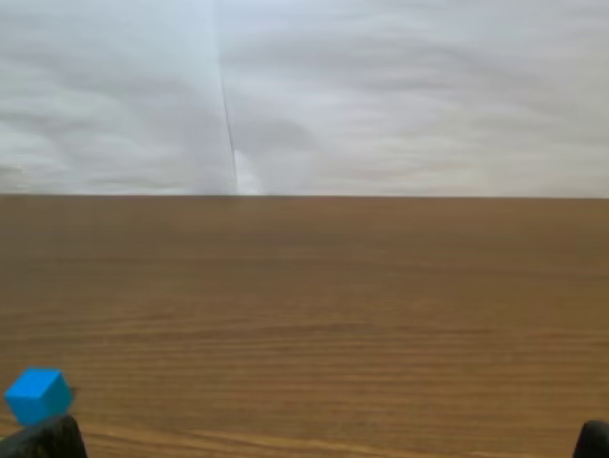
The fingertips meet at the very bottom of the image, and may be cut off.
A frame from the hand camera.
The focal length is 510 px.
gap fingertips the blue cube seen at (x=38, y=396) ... 12 inches
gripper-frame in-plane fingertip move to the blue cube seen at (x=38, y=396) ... 7 inches to the left, 6 inches down
